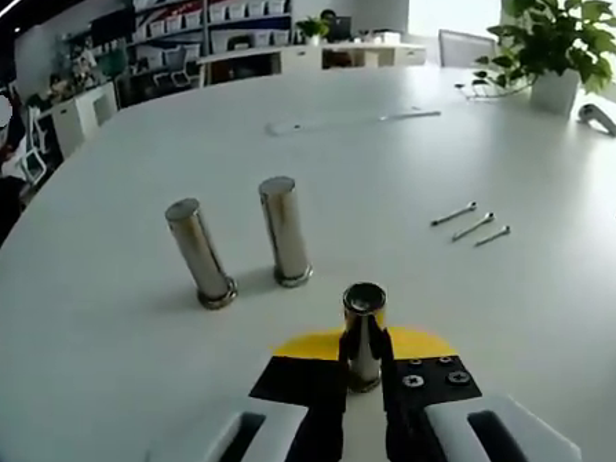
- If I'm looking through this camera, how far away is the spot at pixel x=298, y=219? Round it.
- That's 16cm.
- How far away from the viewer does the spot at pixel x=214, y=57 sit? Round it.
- Looks like 271cm.
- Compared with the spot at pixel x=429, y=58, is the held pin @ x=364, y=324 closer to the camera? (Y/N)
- Y
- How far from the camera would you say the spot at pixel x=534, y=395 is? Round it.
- The camera is 10cm from the spot at pixel x=534, y=395.
